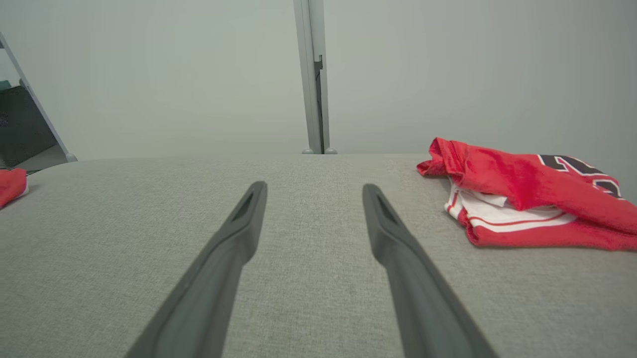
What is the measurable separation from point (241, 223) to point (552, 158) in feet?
1.342

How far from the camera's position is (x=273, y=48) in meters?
0.616

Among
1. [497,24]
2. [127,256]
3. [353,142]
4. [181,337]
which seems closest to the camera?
[181,337]

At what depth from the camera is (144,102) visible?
751 mm

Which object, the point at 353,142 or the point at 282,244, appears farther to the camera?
the point at 353,142

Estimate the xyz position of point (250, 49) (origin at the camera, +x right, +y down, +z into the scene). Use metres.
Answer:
(-0.172, -0.327, 0.626)

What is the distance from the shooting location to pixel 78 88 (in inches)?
29.95

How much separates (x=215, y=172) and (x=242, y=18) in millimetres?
428

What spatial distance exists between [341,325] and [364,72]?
22.92 inches

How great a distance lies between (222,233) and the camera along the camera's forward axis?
0.079 meters

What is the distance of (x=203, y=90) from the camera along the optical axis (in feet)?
2.305

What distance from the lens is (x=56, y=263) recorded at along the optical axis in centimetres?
24.6

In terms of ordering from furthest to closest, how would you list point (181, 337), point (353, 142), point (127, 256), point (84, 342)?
point (353, 142) → point (127, 256) → point (84, 342) → point (181, 337)

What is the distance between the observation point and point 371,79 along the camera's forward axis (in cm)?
61.9

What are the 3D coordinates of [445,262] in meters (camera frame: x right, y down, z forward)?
(0.115, 0.078, 0.215)

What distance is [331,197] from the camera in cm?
30.9

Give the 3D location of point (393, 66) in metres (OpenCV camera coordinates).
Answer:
(0.188, -0.269, 0.595)

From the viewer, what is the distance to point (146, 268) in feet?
0.759

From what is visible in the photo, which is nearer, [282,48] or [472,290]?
[472,290]

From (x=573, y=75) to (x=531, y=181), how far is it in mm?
511

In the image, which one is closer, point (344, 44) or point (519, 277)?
point (519, 277)

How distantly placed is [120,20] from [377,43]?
690 millimetres

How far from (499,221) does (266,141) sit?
0.635m
